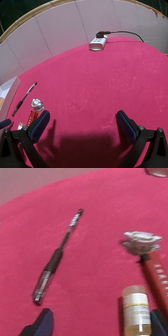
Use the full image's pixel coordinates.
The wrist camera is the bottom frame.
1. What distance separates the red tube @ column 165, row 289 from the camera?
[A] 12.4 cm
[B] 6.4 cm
[A] 12.4 cm
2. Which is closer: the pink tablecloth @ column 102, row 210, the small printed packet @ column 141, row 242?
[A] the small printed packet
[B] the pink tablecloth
[A] the small printed packet
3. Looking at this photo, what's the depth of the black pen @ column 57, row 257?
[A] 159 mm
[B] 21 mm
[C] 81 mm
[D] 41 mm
[A] 159 mm
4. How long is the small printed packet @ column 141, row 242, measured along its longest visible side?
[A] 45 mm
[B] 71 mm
[A] 45 mm
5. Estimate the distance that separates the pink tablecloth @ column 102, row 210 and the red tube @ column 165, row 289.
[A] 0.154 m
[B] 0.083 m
[A] 0.154 m
